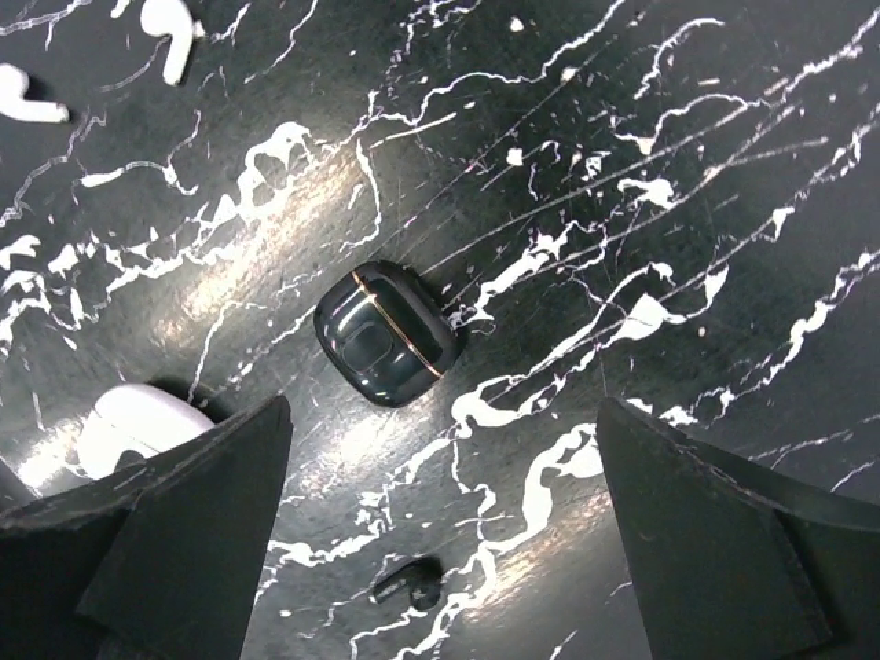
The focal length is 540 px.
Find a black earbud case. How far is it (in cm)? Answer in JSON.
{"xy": [387, 334], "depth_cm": 19.6}
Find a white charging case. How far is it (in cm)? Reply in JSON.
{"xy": [131, 425], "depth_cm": 21.0}
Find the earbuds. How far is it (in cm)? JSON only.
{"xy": [21, 96], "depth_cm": 22.0}
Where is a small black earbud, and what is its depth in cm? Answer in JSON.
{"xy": [410, 587], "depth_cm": 22.3}
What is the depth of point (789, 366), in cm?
20.8
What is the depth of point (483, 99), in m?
0.21
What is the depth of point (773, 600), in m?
0.07
